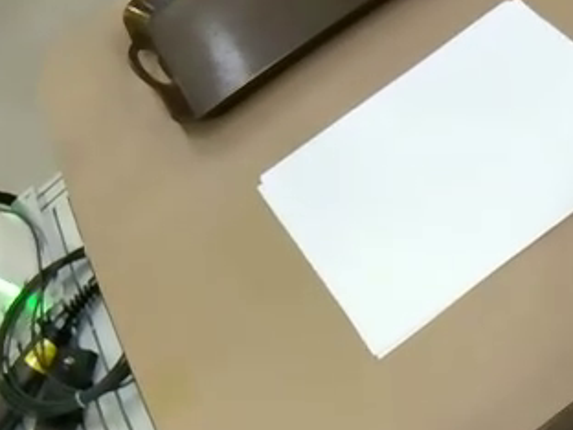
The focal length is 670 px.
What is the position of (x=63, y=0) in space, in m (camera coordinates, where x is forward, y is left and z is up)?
(2.981, 1.089, 1.036)

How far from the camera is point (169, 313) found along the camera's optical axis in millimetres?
573

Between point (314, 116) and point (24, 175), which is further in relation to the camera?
point (24, 175)

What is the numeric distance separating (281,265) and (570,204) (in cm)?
23.6

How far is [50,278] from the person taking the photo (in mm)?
868

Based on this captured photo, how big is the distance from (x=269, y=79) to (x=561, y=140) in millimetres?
302

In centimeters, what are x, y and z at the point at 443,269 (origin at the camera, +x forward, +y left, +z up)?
(48.0, -11.6, -4.0)

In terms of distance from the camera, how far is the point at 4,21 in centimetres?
321.1

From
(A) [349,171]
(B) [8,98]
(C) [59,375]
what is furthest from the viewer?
(B) [8,98]

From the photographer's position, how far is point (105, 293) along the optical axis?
2.036 ft

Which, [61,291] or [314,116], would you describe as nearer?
[314,116]

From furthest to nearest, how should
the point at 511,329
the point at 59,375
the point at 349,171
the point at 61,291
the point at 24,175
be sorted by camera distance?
the point at 24,175
the point at 61,291
the point at 59,375
the point at 349,171
the point at 511,329

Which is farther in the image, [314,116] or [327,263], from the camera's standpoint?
[314,116]

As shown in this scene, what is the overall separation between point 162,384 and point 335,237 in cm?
19.0

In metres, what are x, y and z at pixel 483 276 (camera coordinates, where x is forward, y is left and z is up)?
(0.464, -0.143, -0.044)

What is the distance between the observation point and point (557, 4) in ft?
1.848

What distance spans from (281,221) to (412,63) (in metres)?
0.191

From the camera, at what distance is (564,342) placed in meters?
0.414

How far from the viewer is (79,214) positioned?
0.695 metres

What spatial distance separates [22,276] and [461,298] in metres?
0.627

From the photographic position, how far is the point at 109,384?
71.9cm

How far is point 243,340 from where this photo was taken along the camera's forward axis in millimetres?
526

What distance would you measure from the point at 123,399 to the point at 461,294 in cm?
43.8
